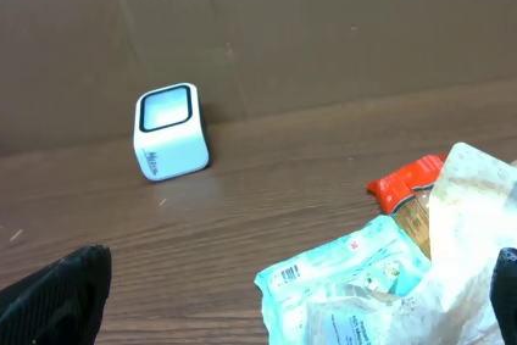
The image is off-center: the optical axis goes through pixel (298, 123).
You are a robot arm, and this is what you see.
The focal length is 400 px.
1. Determine the 3D coordinates of the white barcode scanner in the camera frame, defined as x forward, y right, z down, and express them in meters.
(0.516, -0.166, 0.027)
2. Using a camera-centered coordinate system with x forward, y right, z down, where is the teal packet, in meters?
(0.294, 0.056, 0.101)
